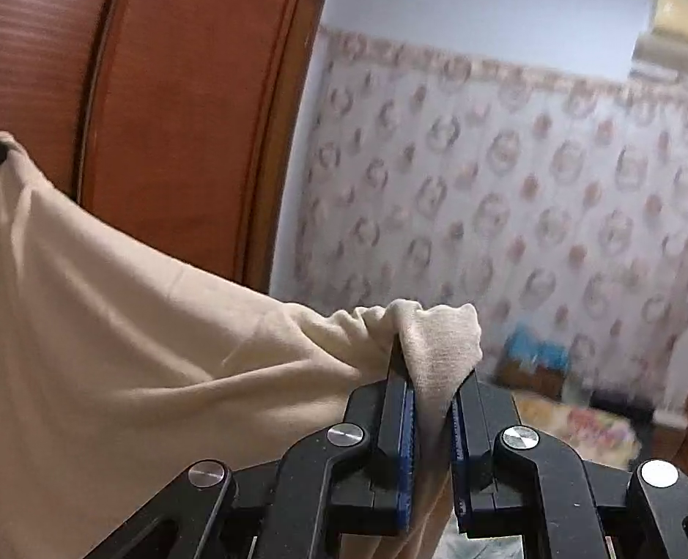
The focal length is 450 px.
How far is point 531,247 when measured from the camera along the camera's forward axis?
2.07 meters

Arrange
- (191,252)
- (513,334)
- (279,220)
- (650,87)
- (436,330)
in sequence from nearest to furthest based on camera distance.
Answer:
(436,330), (191,252), (650,87), (513,334), (279,220)

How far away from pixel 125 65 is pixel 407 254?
1.72 m

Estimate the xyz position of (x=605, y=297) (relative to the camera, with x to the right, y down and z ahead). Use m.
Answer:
(1.247, 0.110, 1.918)

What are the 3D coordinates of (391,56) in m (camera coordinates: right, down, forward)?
(0.223, -1.184, 2.198)

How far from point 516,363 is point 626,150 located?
1.15m

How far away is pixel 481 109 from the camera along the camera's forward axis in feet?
6.71

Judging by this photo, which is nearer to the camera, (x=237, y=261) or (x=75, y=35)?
(x=75, y=35)

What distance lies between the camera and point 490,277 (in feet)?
7.17

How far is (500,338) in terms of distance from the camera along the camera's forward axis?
7.237 feet

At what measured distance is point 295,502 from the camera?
0.07 meters

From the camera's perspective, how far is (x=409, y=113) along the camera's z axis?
2.22 metres

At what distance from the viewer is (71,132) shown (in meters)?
0.93

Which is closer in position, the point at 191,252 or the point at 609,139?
the point at 191,252

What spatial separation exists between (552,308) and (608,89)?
3.684 feet

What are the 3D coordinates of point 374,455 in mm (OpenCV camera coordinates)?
(4, 32, 78)

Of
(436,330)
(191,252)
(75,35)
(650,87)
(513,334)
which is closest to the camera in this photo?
(436,330)

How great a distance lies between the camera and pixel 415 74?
7.080ft

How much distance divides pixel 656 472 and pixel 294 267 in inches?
105.95

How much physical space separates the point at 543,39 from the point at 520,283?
4.082ft

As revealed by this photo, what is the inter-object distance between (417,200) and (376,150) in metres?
0.35

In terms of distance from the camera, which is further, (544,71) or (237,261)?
(544,71)

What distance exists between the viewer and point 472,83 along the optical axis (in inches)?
80.07
